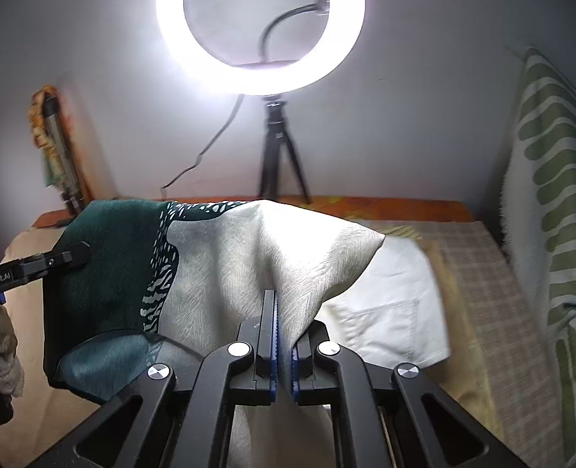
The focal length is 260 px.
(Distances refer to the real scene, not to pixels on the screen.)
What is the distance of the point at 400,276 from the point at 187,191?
42.9cm

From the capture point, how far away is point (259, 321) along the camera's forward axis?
9.7cm

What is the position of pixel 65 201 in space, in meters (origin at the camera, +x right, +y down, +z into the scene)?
(-0.544, -0.079, 0.448)

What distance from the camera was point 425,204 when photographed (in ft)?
1.621

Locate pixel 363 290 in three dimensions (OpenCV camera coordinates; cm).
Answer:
(8.6, 6.4, 27.8)

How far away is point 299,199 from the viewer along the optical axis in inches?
19.56

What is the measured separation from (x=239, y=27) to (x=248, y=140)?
0.200 metres

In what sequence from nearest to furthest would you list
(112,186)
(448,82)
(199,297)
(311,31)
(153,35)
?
(199,297) < (311,31) < (153,35) < (448,82) < (112,186)

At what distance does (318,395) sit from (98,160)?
611 mm

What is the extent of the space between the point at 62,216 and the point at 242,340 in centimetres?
72.1

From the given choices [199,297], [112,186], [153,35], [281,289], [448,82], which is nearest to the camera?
[281,289]

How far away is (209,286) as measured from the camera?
0.532 ft

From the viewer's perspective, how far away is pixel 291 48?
10.40 inches

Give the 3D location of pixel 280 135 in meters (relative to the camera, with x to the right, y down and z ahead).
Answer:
(-0.010, -0.148, 0.366)

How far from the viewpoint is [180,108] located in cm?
37.8

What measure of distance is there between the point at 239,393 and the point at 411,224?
0.451 metres

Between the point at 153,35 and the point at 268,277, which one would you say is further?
the point at 153,35

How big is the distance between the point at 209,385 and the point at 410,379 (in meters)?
0.058

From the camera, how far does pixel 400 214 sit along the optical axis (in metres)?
0.472

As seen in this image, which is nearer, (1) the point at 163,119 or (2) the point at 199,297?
(2) the point at 199,297

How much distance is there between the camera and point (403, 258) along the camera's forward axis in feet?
1.002

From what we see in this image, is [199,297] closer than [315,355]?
No

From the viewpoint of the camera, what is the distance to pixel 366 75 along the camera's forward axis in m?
0.344
